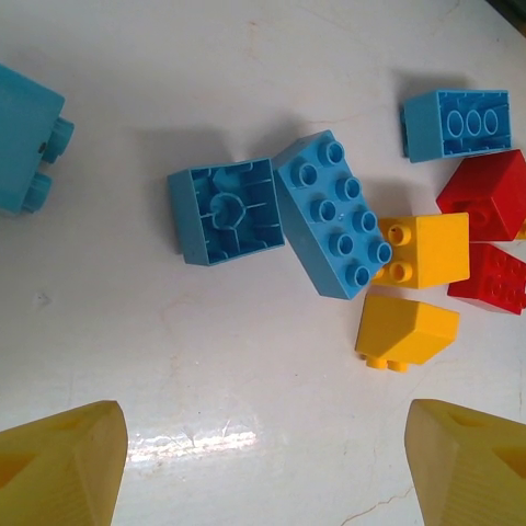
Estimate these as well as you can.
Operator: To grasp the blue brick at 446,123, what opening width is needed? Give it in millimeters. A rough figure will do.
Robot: ~32 mm
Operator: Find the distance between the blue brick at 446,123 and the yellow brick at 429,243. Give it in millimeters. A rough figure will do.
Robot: ~64 mm
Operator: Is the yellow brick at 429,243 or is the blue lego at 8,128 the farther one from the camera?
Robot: The yellow brick
